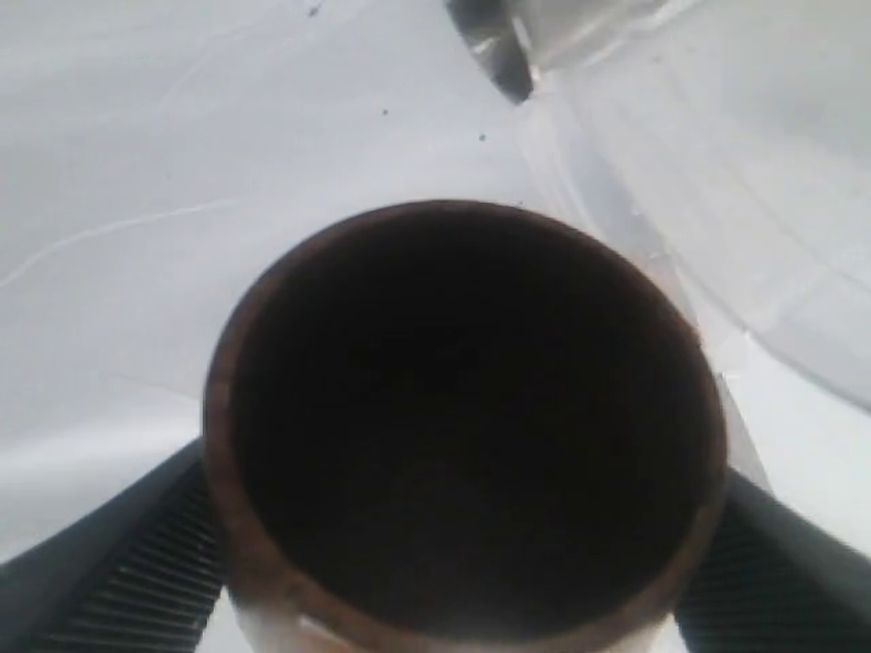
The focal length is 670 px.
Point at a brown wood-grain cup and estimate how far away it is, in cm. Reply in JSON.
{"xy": [463, 436], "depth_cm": 14.4}
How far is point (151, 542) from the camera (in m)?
0.087
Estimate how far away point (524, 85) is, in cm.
26.7
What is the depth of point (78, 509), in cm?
61.7
